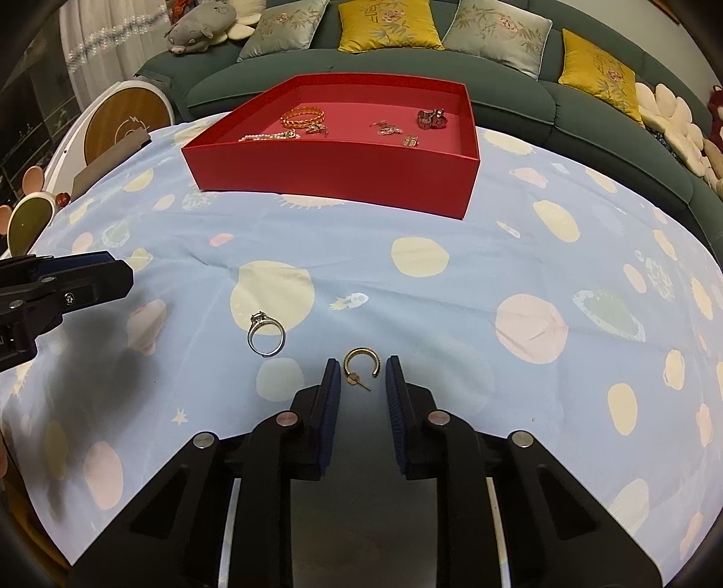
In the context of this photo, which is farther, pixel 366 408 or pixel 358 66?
pixel 358 66

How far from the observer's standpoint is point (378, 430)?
0.361 feet

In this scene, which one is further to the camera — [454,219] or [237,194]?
[237,194]

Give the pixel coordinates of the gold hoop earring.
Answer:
(360,367)

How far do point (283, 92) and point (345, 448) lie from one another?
396mm

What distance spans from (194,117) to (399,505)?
1412 mm

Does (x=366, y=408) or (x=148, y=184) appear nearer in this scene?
(x=366, y=408)

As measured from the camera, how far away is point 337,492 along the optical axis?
94 millimetres

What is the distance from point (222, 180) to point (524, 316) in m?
0.250

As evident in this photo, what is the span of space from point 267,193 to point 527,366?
220mm

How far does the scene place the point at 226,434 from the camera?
0.109m

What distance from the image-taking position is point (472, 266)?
158 millimetres

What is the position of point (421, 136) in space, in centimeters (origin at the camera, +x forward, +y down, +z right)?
(25.9, -16.7, 6.4)

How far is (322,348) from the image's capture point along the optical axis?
0.133 m

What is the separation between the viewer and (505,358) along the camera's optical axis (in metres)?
0.124

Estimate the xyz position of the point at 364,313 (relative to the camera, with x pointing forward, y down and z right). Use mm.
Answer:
(143, 10, 1)

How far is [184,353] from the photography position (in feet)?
0.435

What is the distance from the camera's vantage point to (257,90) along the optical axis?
2.434 feet
